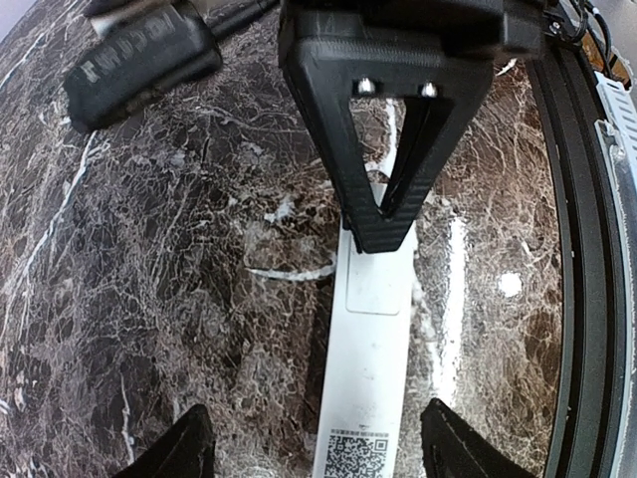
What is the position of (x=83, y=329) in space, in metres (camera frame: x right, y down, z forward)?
(-0.138, 0.054, 0.171)

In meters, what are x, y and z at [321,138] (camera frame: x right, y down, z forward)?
(0.004, -0.031, 0.101)

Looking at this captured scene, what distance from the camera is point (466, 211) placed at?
0.593ft

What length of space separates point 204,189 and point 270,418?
0.436ft

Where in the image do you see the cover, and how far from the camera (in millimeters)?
(376, 285), 149 millimeters

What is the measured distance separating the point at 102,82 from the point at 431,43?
95mm

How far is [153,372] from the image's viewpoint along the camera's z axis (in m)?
0.16

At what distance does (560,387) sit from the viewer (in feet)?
0.47

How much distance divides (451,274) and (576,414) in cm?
11.8

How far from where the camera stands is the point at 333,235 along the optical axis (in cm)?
18.1

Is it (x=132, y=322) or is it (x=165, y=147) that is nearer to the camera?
(x=132, y=322)

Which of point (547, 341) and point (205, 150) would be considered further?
point (205, 150)

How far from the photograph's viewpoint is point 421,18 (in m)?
0.07

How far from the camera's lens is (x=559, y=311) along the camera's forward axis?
0.16 metres

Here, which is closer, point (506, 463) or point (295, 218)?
point (506, 463)

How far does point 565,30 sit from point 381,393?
1.187ft

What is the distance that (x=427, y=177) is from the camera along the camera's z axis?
11.2 cm

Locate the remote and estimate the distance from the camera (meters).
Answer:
[370,367], 0.138 meters

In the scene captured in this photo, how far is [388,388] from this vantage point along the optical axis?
0.441ft
